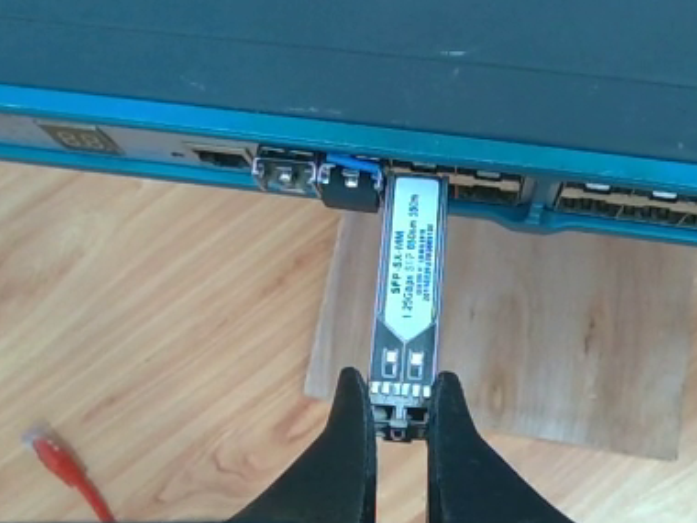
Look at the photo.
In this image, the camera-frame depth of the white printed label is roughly 14.1 cm.
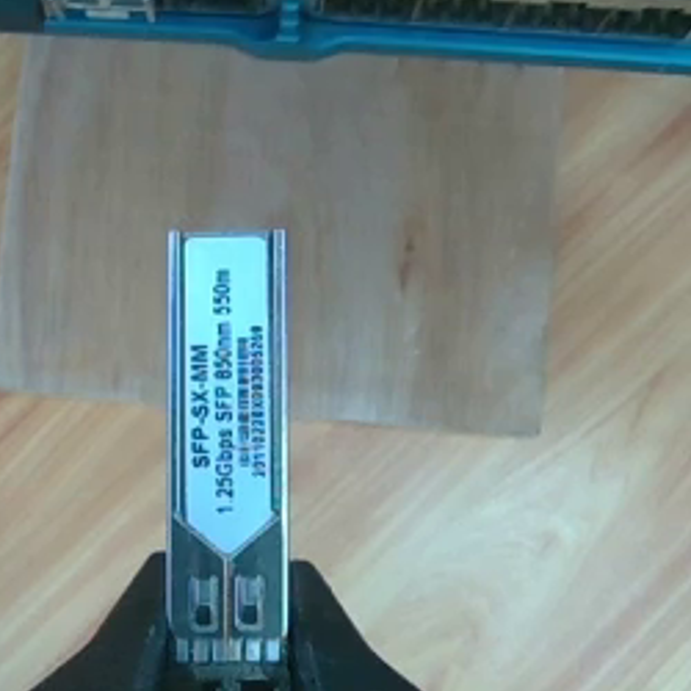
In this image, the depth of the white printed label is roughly 11.9 cm.
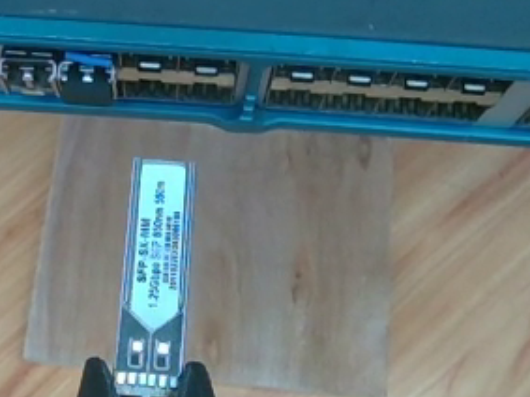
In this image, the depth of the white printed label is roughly 14.2 cm.
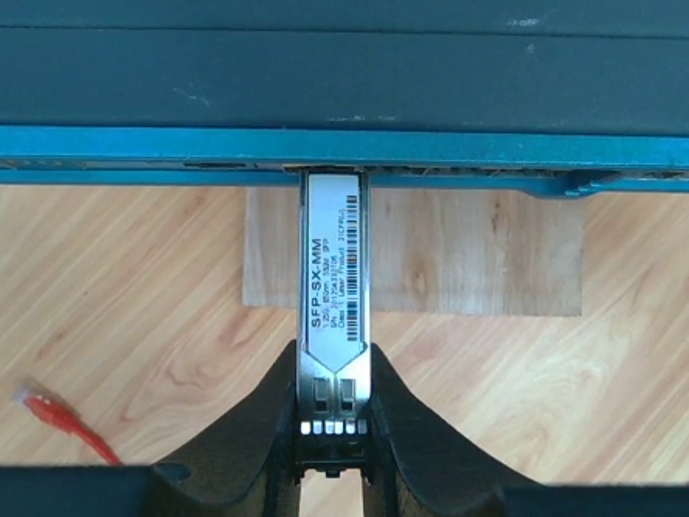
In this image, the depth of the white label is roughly 11.5 cm.
